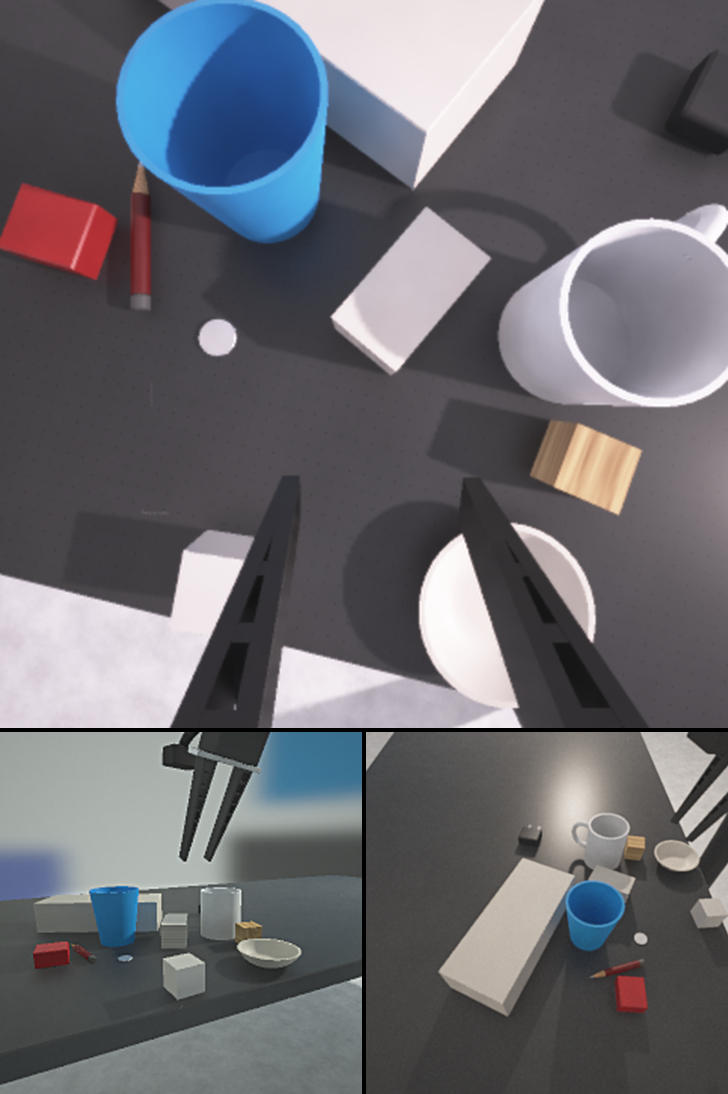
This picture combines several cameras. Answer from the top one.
lateral move to align with the block seen at [409, 290] = Right 2.3 cm.
the cube seen at [208, 580] height off gripper centerline, wrist view = Down 10.3 cm.
the pen gripper-relative location = Left 12.7 cm; up 4.3 cm; forward 17.6 cm.
fingers closest to the cup seen at [229, 113] or the coin = The coin.
